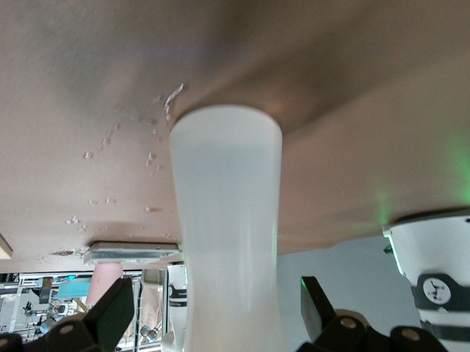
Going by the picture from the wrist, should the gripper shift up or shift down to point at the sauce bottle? up
